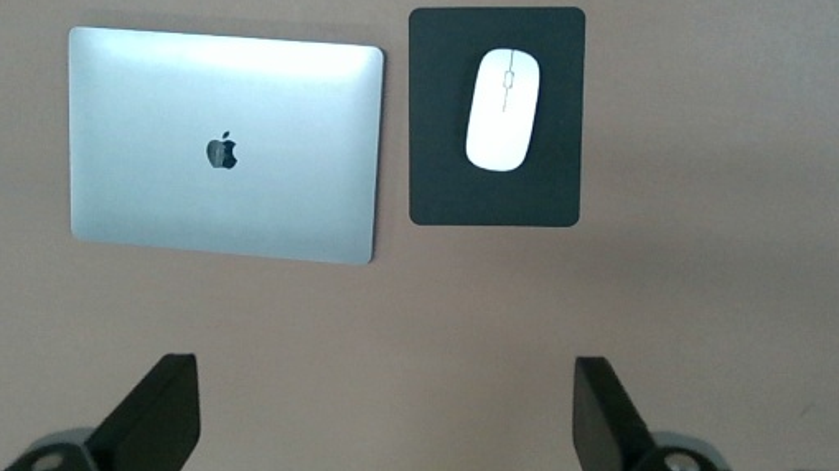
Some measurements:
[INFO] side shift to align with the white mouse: Right by 0.086 meters
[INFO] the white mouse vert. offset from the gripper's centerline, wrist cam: Up by 0.092 meters
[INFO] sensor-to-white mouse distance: 0.578 meters
